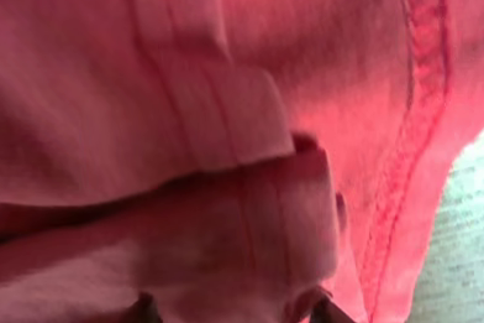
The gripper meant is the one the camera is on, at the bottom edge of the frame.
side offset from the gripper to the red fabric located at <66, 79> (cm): 2.8 to the left
